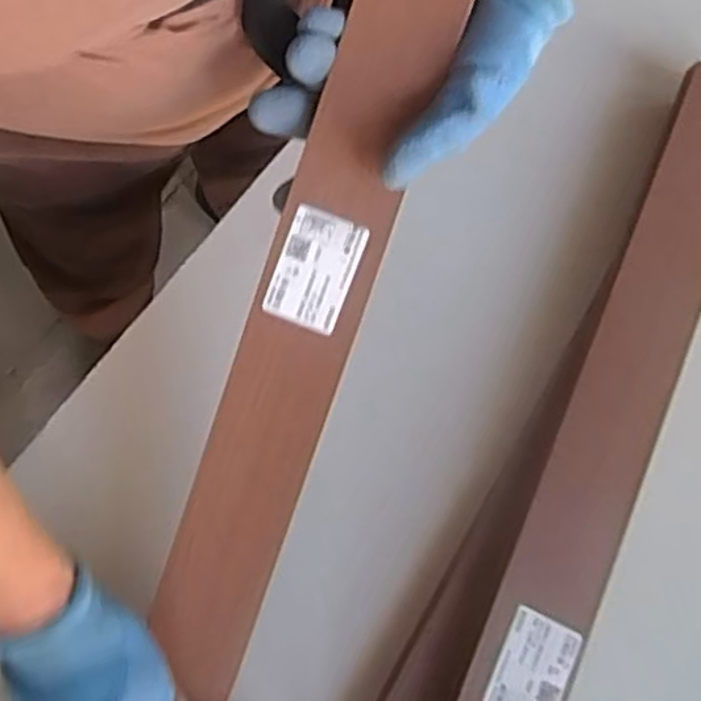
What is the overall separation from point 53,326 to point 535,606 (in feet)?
3.21

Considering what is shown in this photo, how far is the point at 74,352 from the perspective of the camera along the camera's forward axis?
1276 millimetres

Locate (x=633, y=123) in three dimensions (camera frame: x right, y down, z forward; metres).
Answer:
(0.212, -0.175, 0.597)

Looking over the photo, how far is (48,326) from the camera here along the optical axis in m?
1.26

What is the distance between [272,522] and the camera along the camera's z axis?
1.501 feet

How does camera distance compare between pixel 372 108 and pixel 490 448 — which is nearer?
pixel 372 108

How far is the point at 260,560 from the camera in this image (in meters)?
0.46

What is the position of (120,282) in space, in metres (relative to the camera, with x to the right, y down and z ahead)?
(-0.260, -0.079, 0.864)

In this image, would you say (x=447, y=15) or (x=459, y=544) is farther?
(x=459, y=544)

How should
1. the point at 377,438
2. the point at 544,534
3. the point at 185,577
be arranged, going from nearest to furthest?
the point at 185,577 → the point at 544,534 → the point at 377,438

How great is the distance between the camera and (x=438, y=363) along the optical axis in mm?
597

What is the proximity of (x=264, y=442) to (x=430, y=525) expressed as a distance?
0.529 feet

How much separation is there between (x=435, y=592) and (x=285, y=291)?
232 millimetres

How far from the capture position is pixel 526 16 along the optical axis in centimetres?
39.4

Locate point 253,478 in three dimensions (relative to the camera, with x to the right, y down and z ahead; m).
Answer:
(-0.056, 0.068, 0.450)

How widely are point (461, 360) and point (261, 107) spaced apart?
266 mm

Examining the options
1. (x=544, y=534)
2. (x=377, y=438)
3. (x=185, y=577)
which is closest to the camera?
(x=185, y=577)

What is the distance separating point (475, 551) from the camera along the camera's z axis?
53.5 centimetres

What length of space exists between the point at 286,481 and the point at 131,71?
238mm

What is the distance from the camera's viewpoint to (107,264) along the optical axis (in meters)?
0.81

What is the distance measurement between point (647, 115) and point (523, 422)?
0.819 ft

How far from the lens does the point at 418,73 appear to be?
39.8cm
